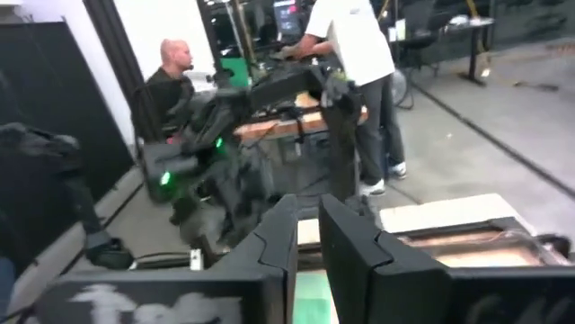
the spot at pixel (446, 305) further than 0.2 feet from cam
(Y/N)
N
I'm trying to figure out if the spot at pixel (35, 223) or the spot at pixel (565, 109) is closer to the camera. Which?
The spot at pixel (35, 223)
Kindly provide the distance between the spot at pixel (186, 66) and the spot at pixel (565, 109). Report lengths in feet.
11.6 feet
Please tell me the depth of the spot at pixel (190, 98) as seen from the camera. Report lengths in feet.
5.9 feet
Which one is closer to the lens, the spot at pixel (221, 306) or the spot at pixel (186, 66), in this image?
The spot at pixel (221, 306)
